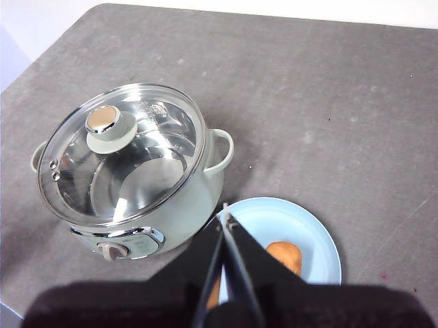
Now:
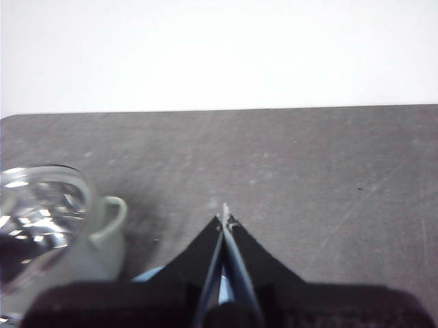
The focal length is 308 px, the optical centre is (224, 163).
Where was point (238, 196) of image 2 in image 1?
[336, 134]
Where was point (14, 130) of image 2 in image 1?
[106, 23]
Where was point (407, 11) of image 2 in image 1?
out of view
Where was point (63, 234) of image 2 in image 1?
[171, 150]
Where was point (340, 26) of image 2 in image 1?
out of view
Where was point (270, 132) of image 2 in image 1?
[383, 59]
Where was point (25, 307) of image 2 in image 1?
[153, 223]
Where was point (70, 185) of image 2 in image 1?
[179, 109]
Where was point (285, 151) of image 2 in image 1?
[398, 86]
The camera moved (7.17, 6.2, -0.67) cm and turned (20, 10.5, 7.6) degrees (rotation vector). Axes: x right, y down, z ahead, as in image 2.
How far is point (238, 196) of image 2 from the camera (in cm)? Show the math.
In image 1: (336, 134)
Lens distortion: small
Corrected for the turn = (336, 134) rotated by (-20, -10.5, -7.6) degrees = (279, 231)
Parallax in x = 279 - 238 = 41 px
Pixels from centre = 279 - 224 = 55 px
Depth = (focal length · move right - pixels from centre · move ahead) / parallax = (308 · 7.17 - 55 · (-0.67)) / 41 = (2208.36 - (-36.85)) / 41 = 2245.21 / 41 = 54.8 cm
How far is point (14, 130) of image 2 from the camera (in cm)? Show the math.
In image 1: (106, 23)
Lens distortion: small
Corrected for the turn = (106, 23) rotated by (-20, -10.5, -7.6) degrees = (38, 152)
Parallax in x = 38 - 14 = 24 px
Pixels from centre = 38 - 224 = -186 px
Depth = (focal length · move right - pixels from centre · move ahead) / parallax = (308 · 7.17 - (-186) · (-0.67)) / 24 = (2208.36 - 124.62) / 24 = 2083.74 / 24 = 86.8 cm
